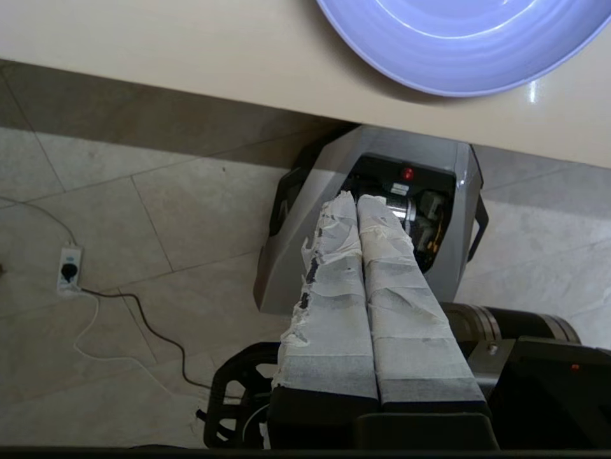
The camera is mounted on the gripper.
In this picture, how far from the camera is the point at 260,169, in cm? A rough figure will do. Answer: Approximately 117 cm.
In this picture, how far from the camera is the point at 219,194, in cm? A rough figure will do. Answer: Approximately 119 cm.
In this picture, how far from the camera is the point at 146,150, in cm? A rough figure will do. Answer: Approximately 111 cm.
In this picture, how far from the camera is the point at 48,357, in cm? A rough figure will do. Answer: Approximately 139 cm.
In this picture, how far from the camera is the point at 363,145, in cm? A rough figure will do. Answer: Approximately 93 cm.
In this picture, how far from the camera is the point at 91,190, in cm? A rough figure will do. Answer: Approximately 115 cm.
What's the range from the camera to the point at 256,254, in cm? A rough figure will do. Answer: About 130 cm.
